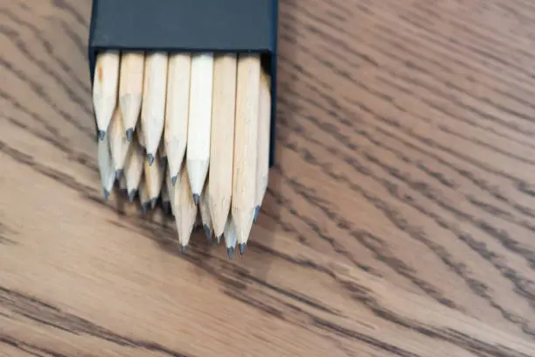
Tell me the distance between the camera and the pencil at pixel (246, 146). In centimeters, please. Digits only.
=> 25.4
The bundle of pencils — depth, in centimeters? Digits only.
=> 25.4
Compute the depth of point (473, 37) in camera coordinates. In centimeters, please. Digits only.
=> 30.5
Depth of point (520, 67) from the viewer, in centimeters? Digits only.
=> 30.3
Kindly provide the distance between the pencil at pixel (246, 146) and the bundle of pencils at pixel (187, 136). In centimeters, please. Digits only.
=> 1.8
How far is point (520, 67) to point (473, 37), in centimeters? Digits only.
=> 2.0
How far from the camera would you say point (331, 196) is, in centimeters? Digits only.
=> 28.3
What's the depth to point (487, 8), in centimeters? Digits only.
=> 31.0
